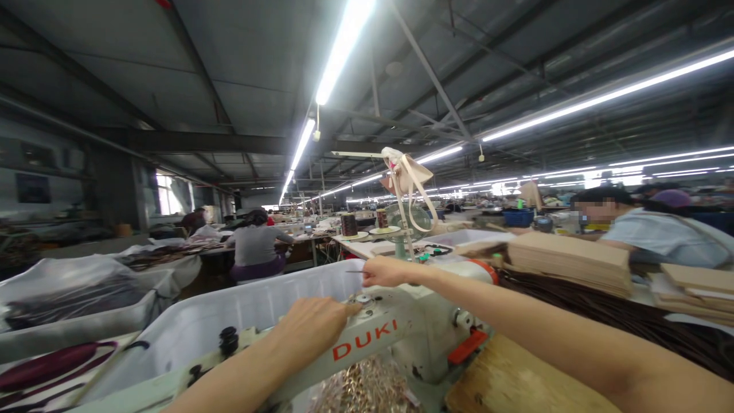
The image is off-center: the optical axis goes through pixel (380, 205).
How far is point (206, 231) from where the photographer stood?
2355 mm

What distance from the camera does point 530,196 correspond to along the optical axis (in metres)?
1.808

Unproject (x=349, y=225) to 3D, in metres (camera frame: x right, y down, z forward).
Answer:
(-0.114, 0.100, 0.660)

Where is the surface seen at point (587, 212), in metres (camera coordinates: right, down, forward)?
(1.401, 0.066, 1.192)

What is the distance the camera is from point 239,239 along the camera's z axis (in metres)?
1.582

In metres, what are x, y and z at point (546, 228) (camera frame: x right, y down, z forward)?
(1.225, 0.227, 1.299)

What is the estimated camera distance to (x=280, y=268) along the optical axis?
5.960 ft

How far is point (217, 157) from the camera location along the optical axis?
20.750ft

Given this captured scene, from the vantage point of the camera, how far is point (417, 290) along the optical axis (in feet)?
1.145

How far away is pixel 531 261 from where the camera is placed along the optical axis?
802 millimetres

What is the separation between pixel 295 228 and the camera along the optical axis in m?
2.283

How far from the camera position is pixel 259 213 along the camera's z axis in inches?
71.92
